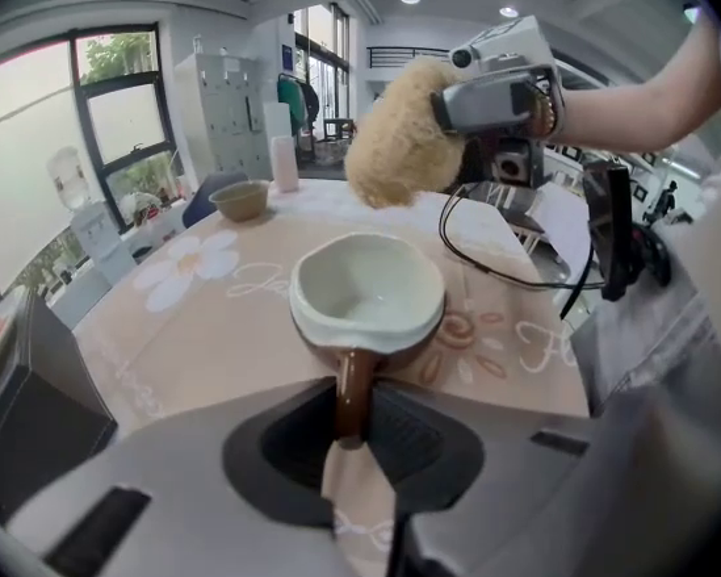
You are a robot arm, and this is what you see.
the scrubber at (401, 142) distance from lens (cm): 7.4
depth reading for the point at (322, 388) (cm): 9.2
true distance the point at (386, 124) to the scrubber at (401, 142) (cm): 1.2
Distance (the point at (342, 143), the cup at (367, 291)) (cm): 341.0
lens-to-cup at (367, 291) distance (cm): 14.5
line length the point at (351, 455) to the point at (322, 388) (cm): 5.5
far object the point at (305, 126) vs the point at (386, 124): point at (305, 126)
